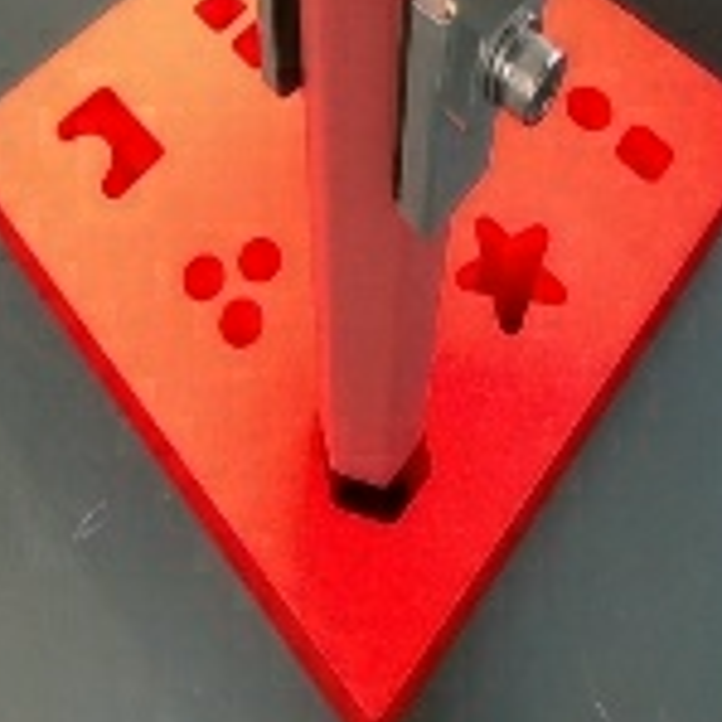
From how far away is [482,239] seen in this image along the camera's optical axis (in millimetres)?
275

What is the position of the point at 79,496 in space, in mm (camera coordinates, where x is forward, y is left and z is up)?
(287, 106, -38)

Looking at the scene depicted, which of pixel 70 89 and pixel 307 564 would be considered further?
pixel 70 89

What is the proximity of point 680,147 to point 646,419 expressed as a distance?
3.14 inches

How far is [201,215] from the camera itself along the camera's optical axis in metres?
0.274

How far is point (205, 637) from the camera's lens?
269mm

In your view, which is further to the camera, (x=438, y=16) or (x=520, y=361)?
(x=520, y=361)

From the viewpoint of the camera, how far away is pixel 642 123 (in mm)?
292

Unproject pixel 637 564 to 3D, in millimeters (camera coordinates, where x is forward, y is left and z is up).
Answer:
(280, -99, -54)

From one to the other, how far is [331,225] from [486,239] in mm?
125

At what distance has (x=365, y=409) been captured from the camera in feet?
0.674

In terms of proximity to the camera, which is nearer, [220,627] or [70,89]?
[220,627]

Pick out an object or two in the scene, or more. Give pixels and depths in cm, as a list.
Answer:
- board (118, 249): 26.7 cm

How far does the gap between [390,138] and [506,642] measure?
0.171 meters

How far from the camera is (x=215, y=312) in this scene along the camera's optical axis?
0.848 feet

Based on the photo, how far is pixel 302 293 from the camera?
262mm

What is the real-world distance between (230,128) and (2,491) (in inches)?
5.34

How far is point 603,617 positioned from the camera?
27.3cm
